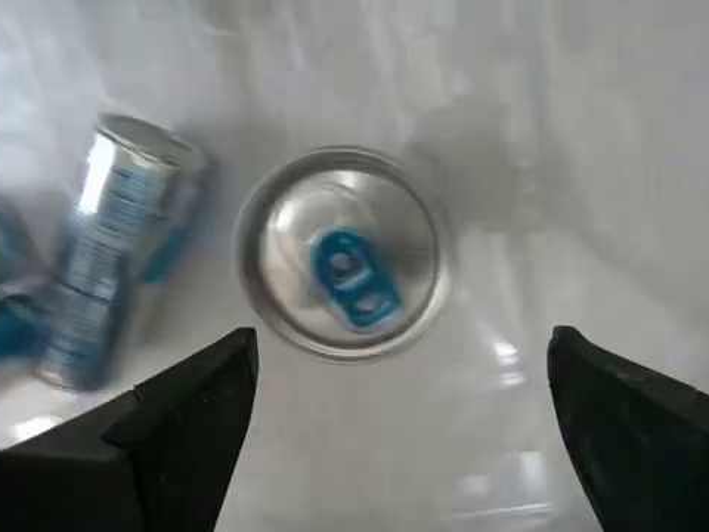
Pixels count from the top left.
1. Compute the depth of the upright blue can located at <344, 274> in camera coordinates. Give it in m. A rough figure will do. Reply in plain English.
The camera is separated from the upright blue can located at <344, 274> by 0.25 m.
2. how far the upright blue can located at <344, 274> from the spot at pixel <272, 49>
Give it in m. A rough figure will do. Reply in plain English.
The distance from the upright blue can located at <344, 274> to the spot at pixel <272, 49> is 0.12 m.
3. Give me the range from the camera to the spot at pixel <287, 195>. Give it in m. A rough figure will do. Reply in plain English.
The spot at pixel <287, 195> appears at a camera distance of 0.25 m.
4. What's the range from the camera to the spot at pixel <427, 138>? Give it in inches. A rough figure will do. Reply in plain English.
Looking through the camera, the spot at pixel <427, 138> is about 9 in away.
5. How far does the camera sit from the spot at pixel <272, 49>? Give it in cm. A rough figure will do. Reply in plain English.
Looking through the camera, the spot at pixel <272, 49> is about 23 cm away.
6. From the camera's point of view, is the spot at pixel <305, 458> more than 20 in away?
no
